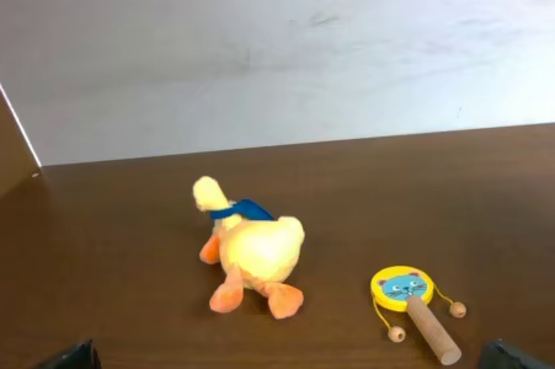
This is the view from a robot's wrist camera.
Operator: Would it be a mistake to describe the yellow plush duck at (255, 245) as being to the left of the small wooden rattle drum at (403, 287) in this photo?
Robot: No.
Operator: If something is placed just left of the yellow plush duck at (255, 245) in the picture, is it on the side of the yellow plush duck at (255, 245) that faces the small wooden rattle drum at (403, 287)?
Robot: No.
